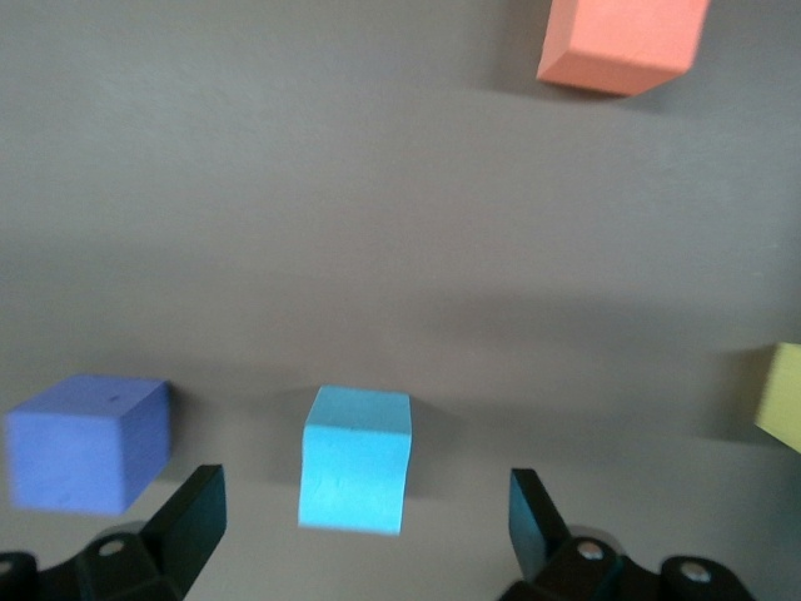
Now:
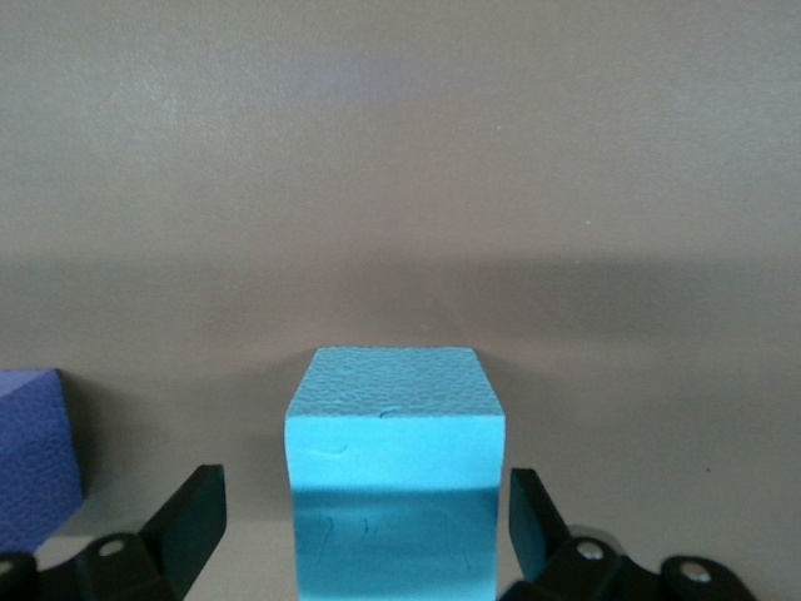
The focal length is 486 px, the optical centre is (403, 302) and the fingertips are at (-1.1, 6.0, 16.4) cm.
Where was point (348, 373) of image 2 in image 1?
[337, 403]
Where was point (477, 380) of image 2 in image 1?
[404, 414]
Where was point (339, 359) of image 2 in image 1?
[333, 394]
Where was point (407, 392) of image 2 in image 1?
[366, 417]
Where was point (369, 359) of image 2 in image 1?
[349, 395]
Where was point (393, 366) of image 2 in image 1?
[362, 401]
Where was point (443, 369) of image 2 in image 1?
[388, 406]
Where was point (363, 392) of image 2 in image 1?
[343, 415]
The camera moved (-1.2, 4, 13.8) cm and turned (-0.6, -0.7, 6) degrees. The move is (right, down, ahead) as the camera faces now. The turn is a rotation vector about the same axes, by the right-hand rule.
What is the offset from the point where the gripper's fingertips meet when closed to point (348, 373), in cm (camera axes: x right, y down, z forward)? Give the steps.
Match in image 1: (337, 403)
Lens distortion: small
With the camera's turn undone = (337, 403) rotated by (0.6, 0.7, -6) degrees = (354, 404)
Shift in y = 404 − 373 = 31 px
Pixels from centre = 404 − 302 = 102 px
Depth = (focal length × move down − pixels from centre × move ahead) / shift = (486 × 4 − 102 × 13.8) / 31 = (1944 − 1407.6) / 31 = 536.4 / 31 = 17.3 cm
Right of the camera = (x − centre x) × depth / focal length = (348 − 403) × 17.3 / 486 = -2.0 cm
Down from the camera = (y − centre y) × depth / focal length = (373 − 302) × 17.3 / 486 = 2.5 cm
Offset = (right, down, depth) − fingertips = (-2.0, 2.5, 17.3) − (-1.1, 6.0, 16.4) = (-0.9, -3.5, 0.9) cm
Would closing now pinch that exact spot? no
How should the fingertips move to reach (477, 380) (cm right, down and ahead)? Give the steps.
Match in image 1: (404, 414)
Lens distortion: small
With the camera's turn undone = (404, 414) rotated by (0.6, 0.7, -6) degrees = (421, 408)
Shift in x = 421 − 477 = -56 px
Pixels from centre = 421 − 403 = 18 px
Depth = (focal length × move right − pixels from centre × move ahead) / shift = (486 × (-1.2) − 18 × 13.8) / (-56) = (-583.2 − 248.4) / (-56) = -831.6 / (-56) = 14.8 cm
Right of the camera = (x − centre x) × depth / focal length = (477 − 403) × 14.8 / 486 = 2.3 cm
Down from the camera = (y − centre y) × depth / focal length = (380 − 302) × 14.8 / 486 = 2.4 cm
Offset = (right, down, depth) − fingertips = (2.3, 2.4, 14.8) − (-1.1, 6.0, 16.4) = (3.4, -3.6, -1.6) cm
Would closing now pinch that exact spot? no
